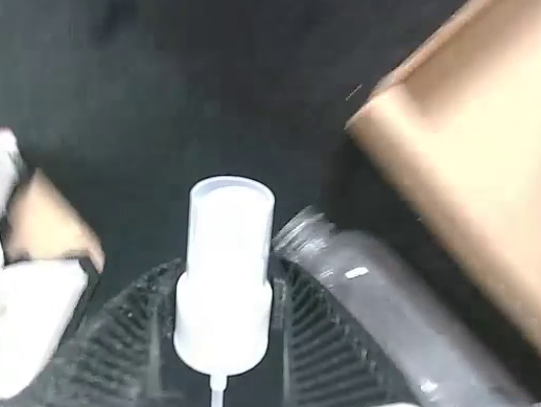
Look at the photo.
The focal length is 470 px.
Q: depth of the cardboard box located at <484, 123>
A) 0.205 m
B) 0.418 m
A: A
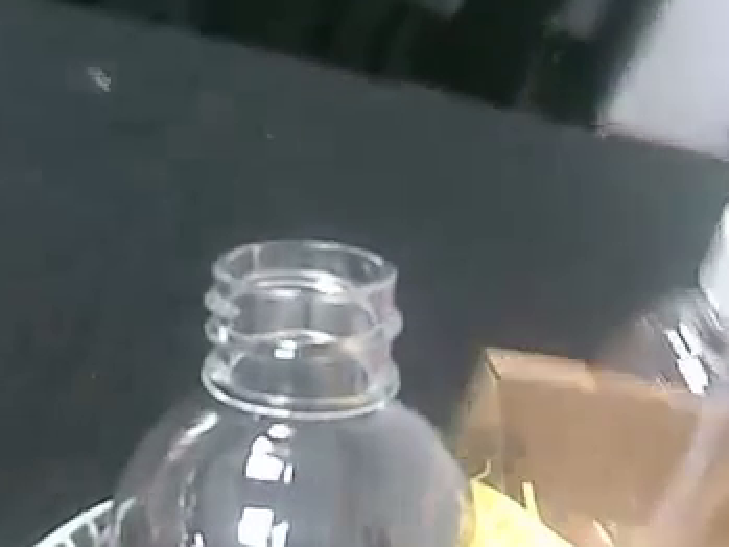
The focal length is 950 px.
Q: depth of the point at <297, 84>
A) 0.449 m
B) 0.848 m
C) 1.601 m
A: A
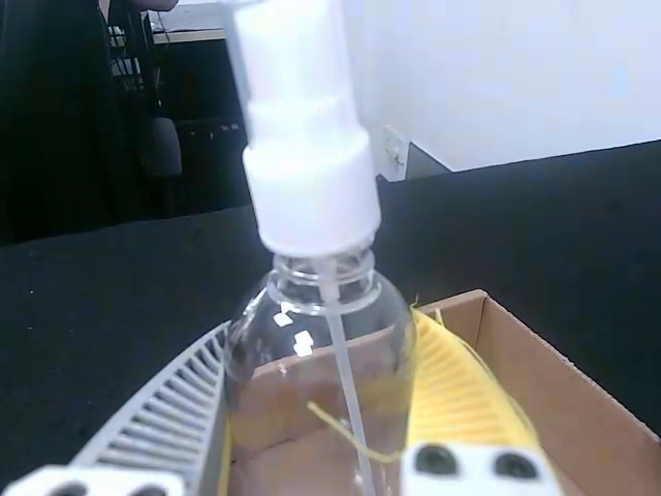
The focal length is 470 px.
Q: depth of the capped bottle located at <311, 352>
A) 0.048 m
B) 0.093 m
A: B
